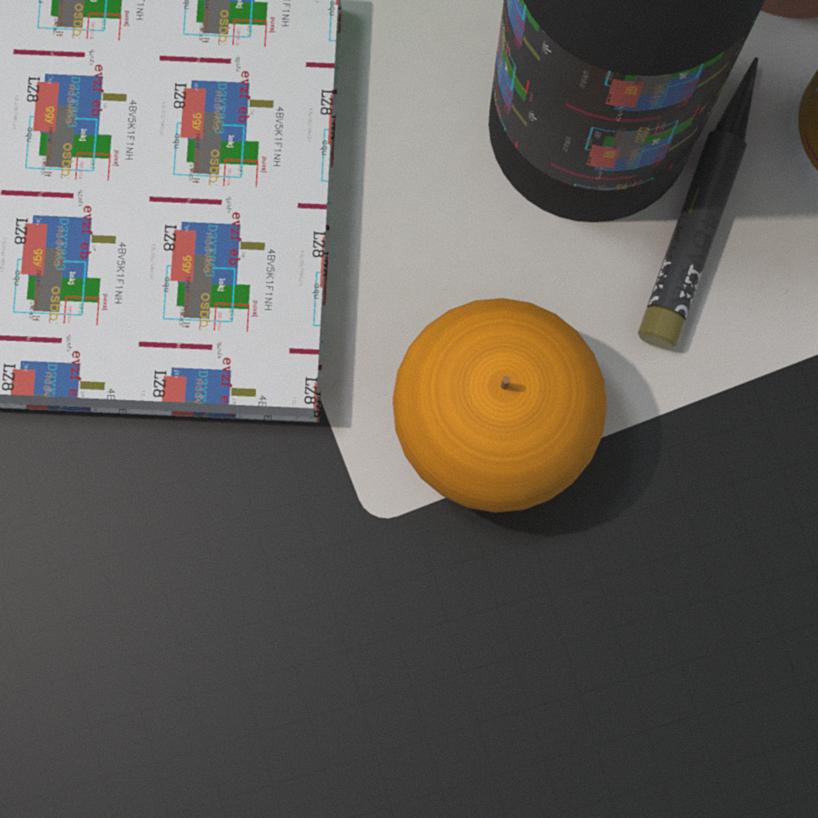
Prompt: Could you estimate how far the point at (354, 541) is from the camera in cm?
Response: 65.7 centimetres.

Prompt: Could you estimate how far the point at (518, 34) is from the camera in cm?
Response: 56.0 centimetres.

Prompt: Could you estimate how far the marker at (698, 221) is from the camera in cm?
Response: 66.3 centimetres.

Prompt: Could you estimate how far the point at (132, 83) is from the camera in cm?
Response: 65.8 centimetres.

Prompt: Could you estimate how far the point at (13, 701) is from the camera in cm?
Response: 64.7 centimetres.

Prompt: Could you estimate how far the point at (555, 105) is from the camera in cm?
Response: 57.6 centimetres.

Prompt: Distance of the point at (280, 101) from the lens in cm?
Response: 65.7 centimetres.

